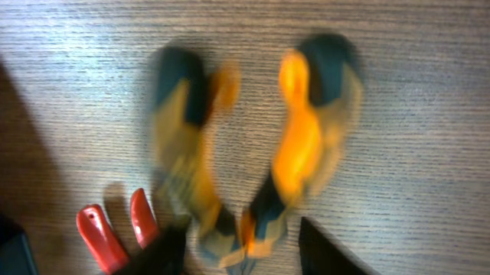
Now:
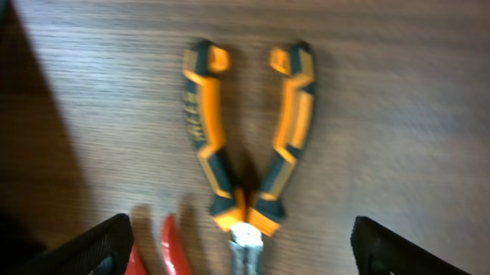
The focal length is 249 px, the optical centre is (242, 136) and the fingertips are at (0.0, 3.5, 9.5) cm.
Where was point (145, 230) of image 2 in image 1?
[117, 208]
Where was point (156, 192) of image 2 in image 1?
[125, 168]
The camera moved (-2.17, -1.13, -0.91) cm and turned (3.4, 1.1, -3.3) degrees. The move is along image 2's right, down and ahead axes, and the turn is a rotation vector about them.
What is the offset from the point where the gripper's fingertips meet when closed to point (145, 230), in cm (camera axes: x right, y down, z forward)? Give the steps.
In image 1: (117, 208)
Lens distortion: small
Corrected for the turn = (117, 208) rotated by (-3.4, -1.1, 3.3) degrees = (104, 217)
Parallax in x = 104 - 145 = -41 px
Pixels from centre = 104 - 242 = -138 px
Depth = (focal length * move right - pixels from centre * move ahead) / parallax = (249 * (-2.17) - (-138) * (-0.91)) / (-41) = (-540.33 - 125.58) / (-41) = -665.91 / (-41) = 16.2 cm
Right of the camera = (x - centre x) * depth / focal length = (145 - 242) * 16.2 / 249 = -6.3 cm
Down from the camera = (y - centre y) * depth / focal length = (230 - 136) * 16.2 / 249 = 6.1 cm
Offset = (right, down, depth) - fingertips = (-6.3, 6.1, 16.2) - (0.0, 3.5, 9.5) = (-6.3, 2.6, 6.7) cm
Is that point where the fingertips would close? no
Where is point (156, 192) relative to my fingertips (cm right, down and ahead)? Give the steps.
In image 1: (125, 168)
Lens distortion: small
Corrected for the turn = (125, 168) rotated by (-3.4, -1.1, 3.3) degrees = (116, 176)
Parallax in x = 116 - 156 = -40 px
Pixels from centre = 116 - 242 = -126 px
Depth = (focal length * move right - pixels from centre * move ahead) / parallax = (249 * (-2.17) - (-126) * (-0.91)) / (-40) = (-540.33 - 114.66) / (-40) = -654.99 / (-40) = 16.4 cm
Right of the camera = (x - centre x) * depth / focal length = (156 - 242) * 16.4 / 249 = -5.7 cm
Down from the camera = (y - centre y) * depth / focal length = (192 - 136) * 16.4 / 249 = 3.7 cm
Offset = (right, down, depth) - fingertips = (-5.7, 3.7, 16.4) - (0.0, 3.5, 9.5) = (-5.7, 0.2, 6.9) cm
Is that point where the fingertips would close? no
